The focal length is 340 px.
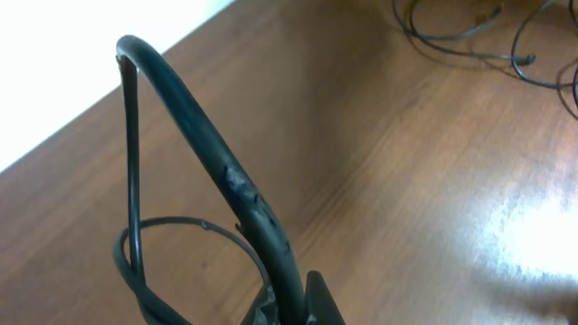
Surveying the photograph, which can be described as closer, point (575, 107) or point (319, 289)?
point (319, 289)

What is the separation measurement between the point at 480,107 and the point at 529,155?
0.107 meters

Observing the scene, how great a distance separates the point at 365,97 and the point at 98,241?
0.439 meters

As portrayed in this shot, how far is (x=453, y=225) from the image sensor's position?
441 mm

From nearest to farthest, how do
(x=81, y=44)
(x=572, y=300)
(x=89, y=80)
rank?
(x=572, y=300) < (x=81, y=44) < (x=89, y=80)

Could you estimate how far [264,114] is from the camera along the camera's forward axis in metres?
0.548

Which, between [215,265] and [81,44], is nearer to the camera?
[215,265]

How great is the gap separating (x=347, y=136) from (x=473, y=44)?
33.1cm

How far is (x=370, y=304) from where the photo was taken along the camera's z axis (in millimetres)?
393

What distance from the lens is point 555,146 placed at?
1.652 ft

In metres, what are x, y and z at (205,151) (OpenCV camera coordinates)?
(-0.017, -0.002, 0.072)

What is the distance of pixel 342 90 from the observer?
57.2 centimetres

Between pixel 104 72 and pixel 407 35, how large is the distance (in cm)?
53.5

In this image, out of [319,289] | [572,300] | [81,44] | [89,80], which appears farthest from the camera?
[89,80]

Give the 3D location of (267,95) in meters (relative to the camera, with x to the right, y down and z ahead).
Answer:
(-0.034, -0.110, 0.570)

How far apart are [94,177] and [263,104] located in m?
0.269

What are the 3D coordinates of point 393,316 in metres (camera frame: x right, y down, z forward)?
(0.120, 0.177, 0.385)

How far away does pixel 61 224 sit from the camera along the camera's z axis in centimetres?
45.7

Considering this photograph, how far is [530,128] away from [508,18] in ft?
0.920

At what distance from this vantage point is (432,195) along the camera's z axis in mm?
465

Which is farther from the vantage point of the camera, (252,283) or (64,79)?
(64,79)

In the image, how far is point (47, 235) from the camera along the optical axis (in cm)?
45.0

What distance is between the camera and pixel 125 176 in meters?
0.494
